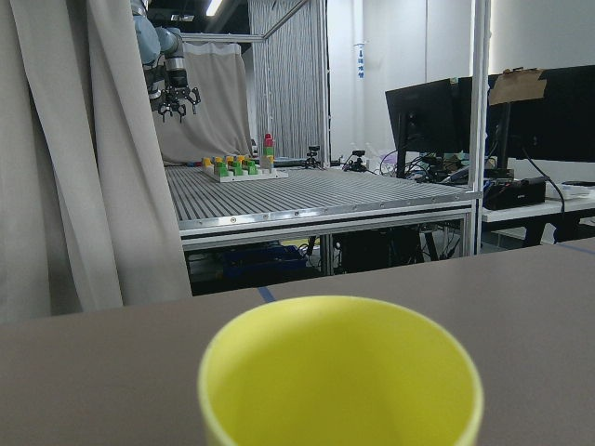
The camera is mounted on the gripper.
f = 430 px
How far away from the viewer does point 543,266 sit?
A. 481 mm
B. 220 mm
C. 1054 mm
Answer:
A
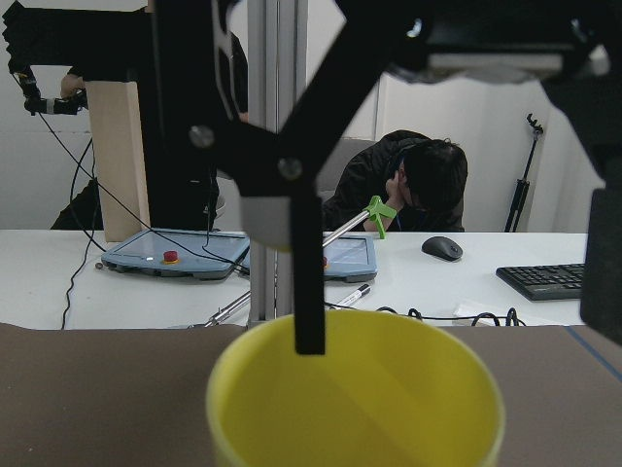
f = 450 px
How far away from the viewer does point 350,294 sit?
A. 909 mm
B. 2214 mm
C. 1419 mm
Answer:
A
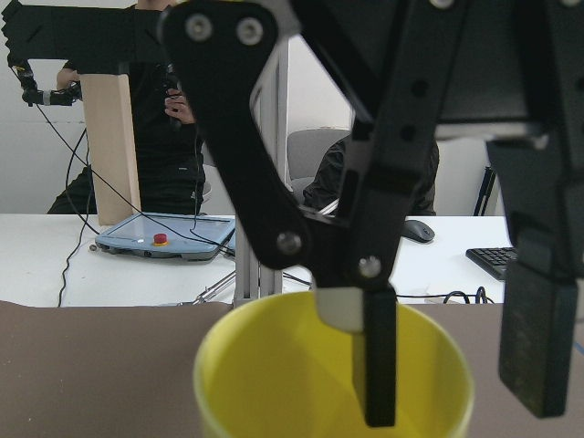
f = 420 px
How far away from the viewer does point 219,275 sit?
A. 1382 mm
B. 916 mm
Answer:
B
